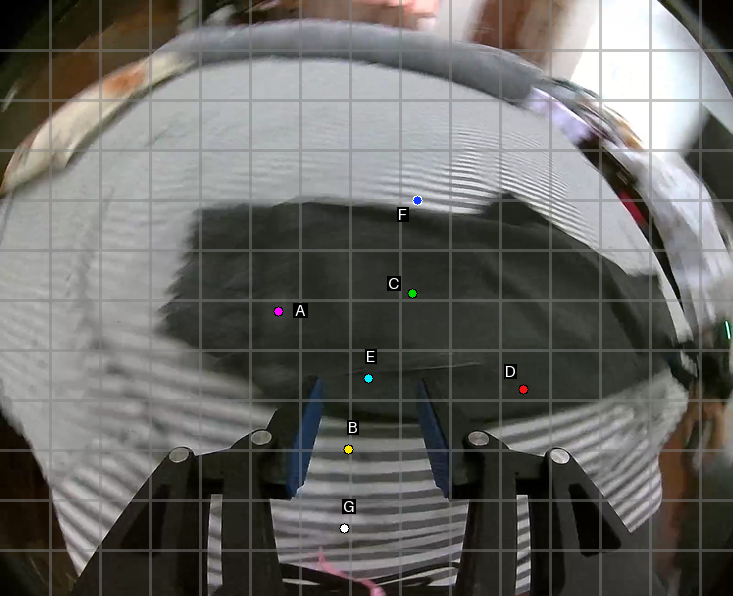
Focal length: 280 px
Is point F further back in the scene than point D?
Yes

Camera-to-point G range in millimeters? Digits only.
137

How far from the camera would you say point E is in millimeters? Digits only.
176

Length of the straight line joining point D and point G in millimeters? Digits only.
166

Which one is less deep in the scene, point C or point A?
point A

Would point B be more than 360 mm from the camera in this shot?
No

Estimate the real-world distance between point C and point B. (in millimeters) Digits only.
120

